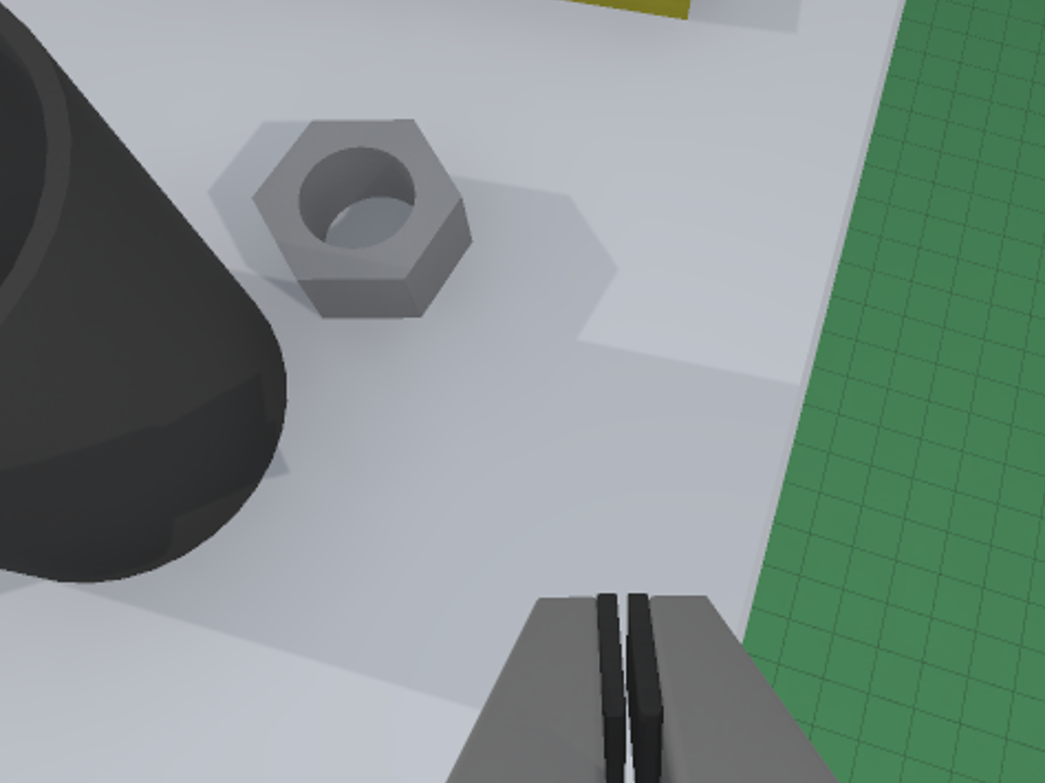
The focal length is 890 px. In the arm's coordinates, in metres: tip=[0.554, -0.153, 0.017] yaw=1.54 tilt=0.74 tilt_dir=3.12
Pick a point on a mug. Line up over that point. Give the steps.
Mug: pixel (87, 334)
Where the gripper would land if lowered vertically: (600, 666)
Offset right in the image ≈ -0.071 m
Offset up in the image ≈ 0.041 m
Image right, in the arm's axes = (cos(yaw), sin(yaw)) = (cos(1.54), sin(1.54)) = (0.031, 1.000)
Image up, in the arm's axes = (-sin(yaw), cos(yaw)) = (-1.000, 0.031)
Move = offset right × image right + offset up × image up = -0.071 × (0.031, 1.000) + 0.041 × (-1.000, 0.031) = (-0.043, -0.070) m
Target = tip + move = (0.554, -0.153) + (-0.043, -0.070) = (0.511, -0.223) m
Length of the move = √((-0.043)² + (-0.070)²) = 0.082 m
Already lined up (within 0.02 m)? 0.082 ≥ 0.02, so no
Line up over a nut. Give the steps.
Nut: pixel (351, 177)
Where the gripper would land if lowered vertically: (600, 666)
Offset right in the image ≈ -0.055 m
Offset up in the image ≈ 0.106 m
Image right, in the arm's axes = (cos(yaw), sin(yaw)) = (cos(1.54), sin(1.54)) = (0.031, 1.000)
Image up, in the arm's axes = (-sin(yaw), cos(yaw)) = (-1.000, 0.031)
Move = offset right × image right + offset up × image up = -0.055 × (0.031, 1.000) + 0.106 × (-1.000, 0.031) = (-0.108, -0.052) m
Target = tip + move = (0.554, -0.153) + (-0.108, -0.052) = (0.446, -0.205) m
Length of the move = √((-0.108)² + (-0.052)²) = 0.120 m
Already lined up (within 0.02 m)? 0.120 ≥ 0.02, so no
